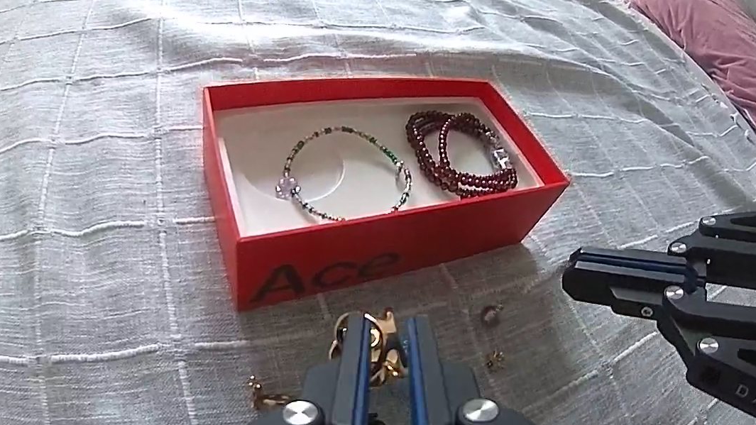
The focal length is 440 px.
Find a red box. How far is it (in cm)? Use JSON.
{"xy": [277, 267], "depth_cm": 17.1}
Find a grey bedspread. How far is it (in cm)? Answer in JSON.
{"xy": [36, 315], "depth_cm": 15.4}
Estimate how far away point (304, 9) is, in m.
0.372
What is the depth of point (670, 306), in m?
0.133
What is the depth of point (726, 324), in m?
0.115
